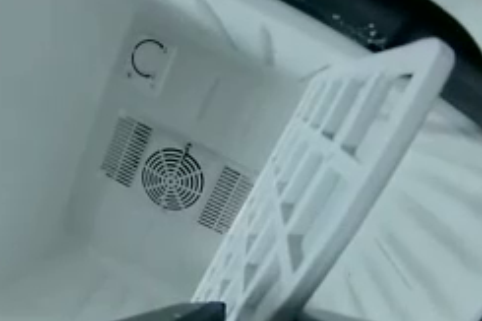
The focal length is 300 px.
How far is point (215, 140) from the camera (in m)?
0.356
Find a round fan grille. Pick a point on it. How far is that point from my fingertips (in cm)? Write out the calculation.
Where the fingertips would meet: pixel (235, 302), depth ≈ 10.7 cm
Round fan grille: pixel (172, 170), depth ≈ 36.6 cm
Forward = object depth − fingertip depth = 36.6 − 10.7 = 25.9 cm
Right of the fingertips ≈ -9.6 cm
Down from the fingertips ≈ -4.3 cm
Straight-line distance = √(forward² + right² + down²) = √(25.9² + (-9.6)² + (-4.3)²) = 28.0 cm
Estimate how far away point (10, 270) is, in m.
0.287
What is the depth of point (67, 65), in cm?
26.3
